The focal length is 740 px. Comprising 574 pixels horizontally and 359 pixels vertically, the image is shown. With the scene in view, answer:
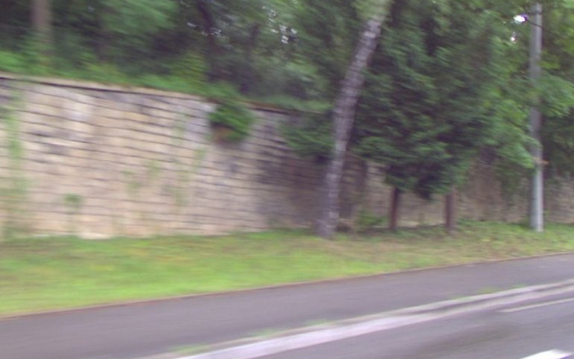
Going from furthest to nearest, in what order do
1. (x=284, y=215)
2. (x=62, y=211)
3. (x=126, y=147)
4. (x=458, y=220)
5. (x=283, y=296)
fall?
(x=458, y=220) → (x=284, y=215) → (x=126, y=147) → (x=62, y=211) → (x=283, y=296)

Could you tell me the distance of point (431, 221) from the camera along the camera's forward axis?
978 inches

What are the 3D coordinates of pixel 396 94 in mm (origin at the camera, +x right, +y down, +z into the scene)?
(2645, -2030, 19191)

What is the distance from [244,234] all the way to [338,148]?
114 inches

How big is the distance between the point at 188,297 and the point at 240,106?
345 inches

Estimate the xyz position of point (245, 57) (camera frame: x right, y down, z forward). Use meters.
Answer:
(-1.15, -3.15, 20.04)

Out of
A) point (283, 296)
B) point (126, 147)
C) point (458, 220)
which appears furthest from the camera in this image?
point (458, 220)

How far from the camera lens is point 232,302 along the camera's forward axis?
941 centimetres

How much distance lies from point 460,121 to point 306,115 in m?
4.08

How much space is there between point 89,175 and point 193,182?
114 inches

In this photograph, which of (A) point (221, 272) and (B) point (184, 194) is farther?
(B) point (184, 194)

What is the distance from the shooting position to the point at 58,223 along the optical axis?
13992 mm

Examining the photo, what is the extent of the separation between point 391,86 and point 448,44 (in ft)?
5.03

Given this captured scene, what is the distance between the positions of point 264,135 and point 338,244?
347 cm

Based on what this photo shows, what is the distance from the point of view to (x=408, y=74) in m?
17.5

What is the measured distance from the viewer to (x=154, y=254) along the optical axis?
13.3 metres

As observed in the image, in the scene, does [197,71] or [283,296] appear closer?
[283,296]

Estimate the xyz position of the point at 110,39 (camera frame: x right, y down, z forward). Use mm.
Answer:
(-4545, -3495, 18701)

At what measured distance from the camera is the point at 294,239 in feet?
55.5

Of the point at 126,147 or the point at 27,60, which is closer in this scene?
the point at 27,60

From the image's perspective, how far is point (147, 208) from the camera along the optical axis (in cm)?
1575

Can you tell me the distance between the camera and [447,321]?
31.1 ft

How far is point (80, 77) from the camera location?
48.5 ft
